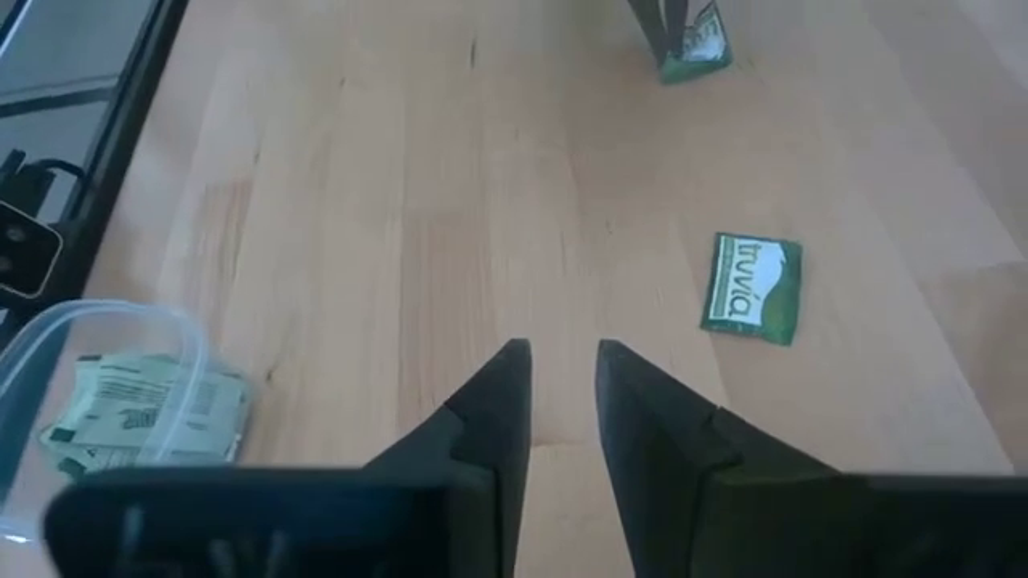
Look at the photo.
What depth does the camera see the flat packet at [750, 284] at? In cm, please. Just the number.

23.2

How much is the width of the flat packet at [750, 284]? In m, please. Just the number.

0.038

